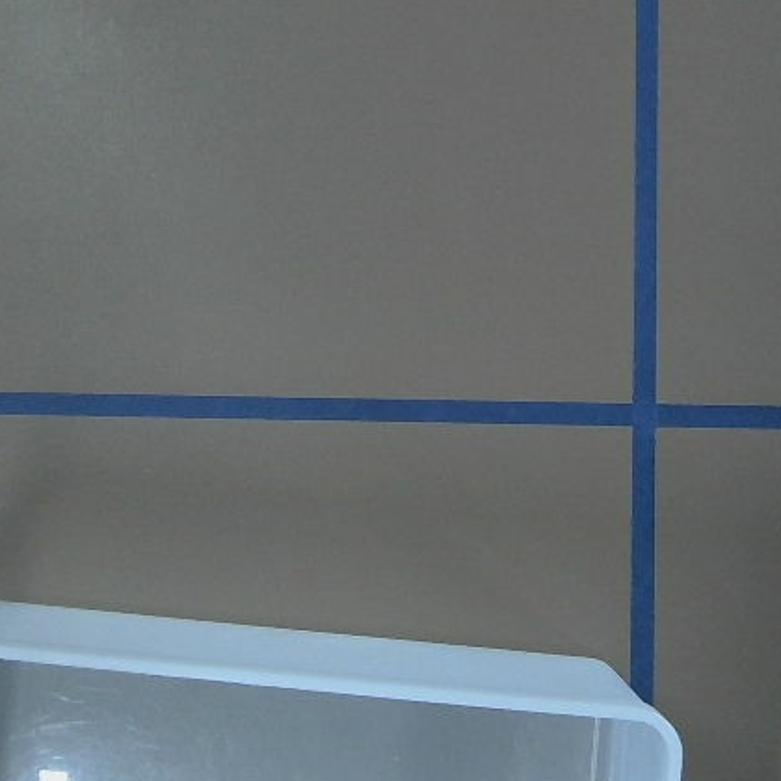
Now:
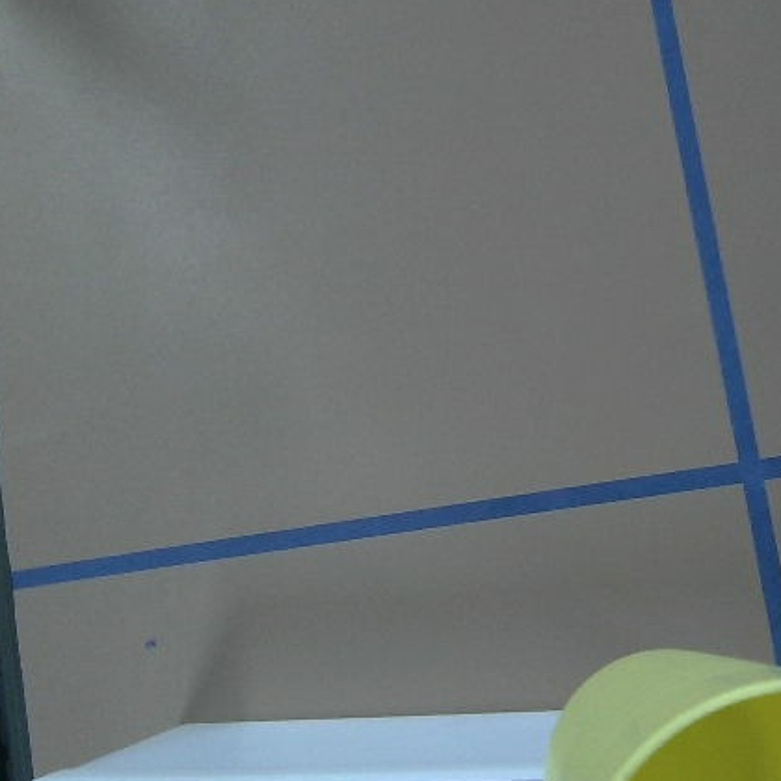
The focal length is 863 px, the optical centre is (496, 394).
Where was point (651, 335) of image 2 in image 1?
[566, 251]
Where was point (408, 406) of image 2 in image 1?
[284, 279]
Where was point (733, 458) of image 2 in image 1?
[628, 398]
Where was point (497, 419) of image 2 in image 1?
[382, 311]
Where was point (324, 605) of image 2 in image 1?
[145, 485]
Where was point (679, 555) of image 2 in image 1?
[552, 491]
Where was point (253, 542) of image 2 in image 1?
[74, 401]
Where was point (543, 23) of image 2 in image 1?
out of view
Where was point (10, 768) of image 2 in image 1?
out of view
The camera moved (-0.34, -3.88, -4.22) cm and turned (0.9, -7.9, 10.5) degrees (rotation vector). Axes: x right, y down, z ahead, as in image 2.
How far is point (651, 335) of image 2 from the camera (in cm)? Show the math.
Same point in image 1: (566, 251)
Lens distortion: small
Without the rotation = (566, 251) rotated by (-0.9, 7.9, -10.5) degrees = (660, 241)
Parallax in y = 241 - 335 = -94 px
Pixels from centre = 241 - 394 = -153 px
Depth = (focal length * move down - pixels from centre * move ahead) / parallax = (863 * (-3.88) - (-153) * (-4.22)) / (-94) = (-3348.44 - 645.66) / (-94) = -3994.1 / (-94) = 42.5 cm
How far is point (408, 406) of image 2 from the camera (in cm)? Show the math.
Same point in image 1: (284, 279)
Lens distortion: small
Without the rotation = (284, 279) rotated by (-0.9, 7.9, -10.5) degrees = (391, 324)
Parallax in y = 324 - 406 = -82 px
Pixels from centre = 324 - 394 = -70 px
Depth = (focal length * move down - pixels from centre * move ahead) / parallax = (863 * (-3.88) - (-70) * (-4.22)) / (-82) = (-3348.44 - 295.4) / (-82) = -3643.84 / (-82) = 44.4 cm
